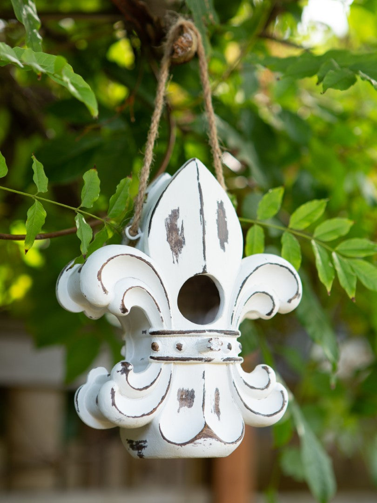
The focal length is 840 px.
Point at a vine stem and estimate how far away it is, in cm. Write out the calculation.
Pixel: (285, 230)
Opposite edges: (240, 217), (333, 248)
Size in pixels = sqrt((333 - 240)**2 + (248 - 217)**2) = 98 px
Actual size ~ 8.3 cm
Depth = focal length * actual size / size in pixels = 840 * 8.3 / 98 = 71.1 cm
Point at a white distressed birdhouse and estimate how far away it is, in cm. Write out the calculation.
Pixel: (181, 324)
Opposite edges: (175, 457), (191, 159)
Size in pixels = sqrt((191 - 175)**2 + (457 - 159)**2) = 298 px
Actual size ~ 22.4 cm
Depth = focal length * actual size / size in pixels = 840 * 22.4 / 298 = 63.1 cm
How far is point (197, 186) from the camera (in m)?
0.65
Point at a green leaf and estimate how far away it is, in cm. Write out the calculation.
Pixel: (316, 322)
Opposite edges: (300, 271), (334, 365)
Size in pixels = sqrt((334 - 300)**2 + (365 - 271)**2) = 100 px
Actual size ~ 10.4 cm
Depth = focal length * actual size / size in pixels = 840 * 10.4 / 100 = 87.4 cm
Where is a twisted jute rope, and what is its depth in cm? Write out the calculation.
Pixel: (158, 112)
Opposite edges: (134, 235), (195, 25)
Size in pixels = sqrt((195 - 134)**2 + (235 - 25)**2) = 219 px
Actual size ~ 17.8 cm
Depth = focal length * actual size / size in pixels = 840 * 17.8 / 219 = 68.3 cm
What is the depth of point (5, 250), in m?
1.24
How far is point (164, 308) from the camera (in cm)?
63.1
